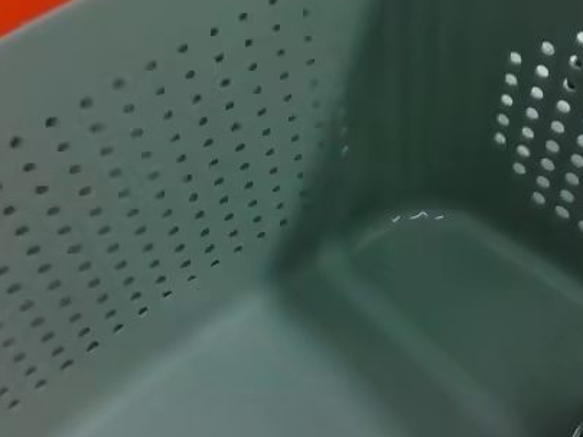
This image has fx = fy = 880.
Question: What's the depth to the point at (247, 168)?
[a] 704 millimeters
[b] 1083 millimeters
[c] 298 millimeters
[d] 458 millimeters
Answer: [c] 298 millimeters

Question: From where this photo was taken, how far away is the point at (261, 61)?
[a] 428 millimeters
[b] 166 millimeters
[c] 267 millimeters
Answer: [c] 267 millimeters

Question: Checking: how far is the point at (261, 61) from the point at (247, 168)?
[a] 79 millimeters
[b] 44 millimeters
[c] 25 millimeters
[d] 141 millimeters
Answer: [b] 44 millimeters

Question: The point at (410, 394) is it farther from camera than the point at (178, 129)?
[a] No
[b] Yes
Answer: [b] Yes

Question: Give me the range from the camera to the point at (502, 300).
[a] 343 millimeters
[b] 1044 millimeters
[c] 720 millimeters
[d] 497 millimeters
Answer: [a] 343 millimeters

Question: How far away from the viewer does the point at (55, 134) sit?
[a] 236 millimeters
[b] 472 millimeters
Answer: [a] 236 millimeters

